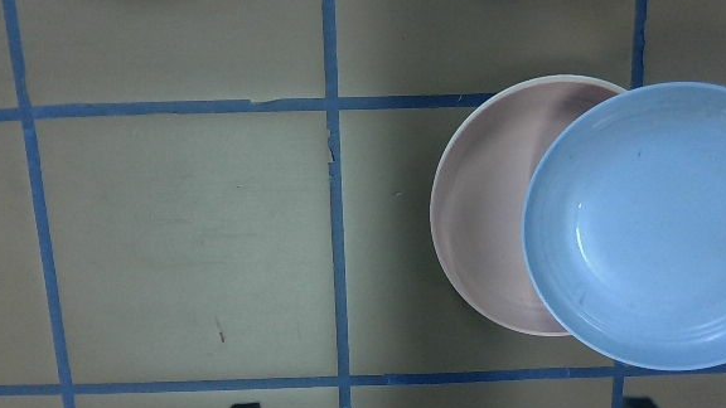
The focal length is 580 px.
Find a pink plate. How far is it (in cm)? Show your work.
Pixel: (493, 154)
Edges: (486, 315), (542, 77)
Size in the image = √((542 - 486)² + (315 - 77)²) = 244 px
True size ≈ 19.4 cm
Distance = focal length · true size / size in the image = 580 · 19.4 / 244 = 46.1 cm
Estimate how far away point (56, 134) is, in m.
0.467
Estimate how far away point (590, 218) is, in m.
0.458
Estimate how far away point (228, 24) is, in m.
0.453
